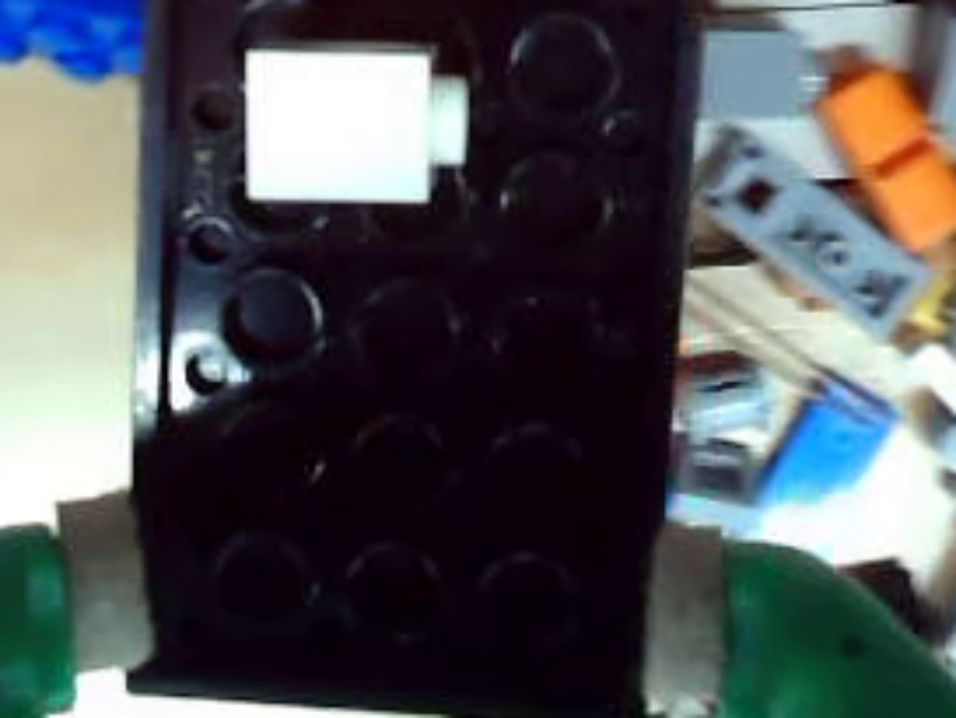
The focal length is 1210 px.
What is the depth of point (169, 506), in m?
0.122
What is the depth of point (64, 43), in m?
0.160
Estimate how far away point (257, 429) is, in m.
0.120
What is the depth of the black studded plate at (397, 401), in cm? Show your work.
Actual size ~ 5.2 cm
Edges: (141, 296), (672, 333)
Size in the image = sqrt((672 - 141)**2 + (333 - 296)**2) = 532 px
Distance from the camera = focal length * actual size / size in the image = 1210 * 5.2 / 532 = 11.8 cm
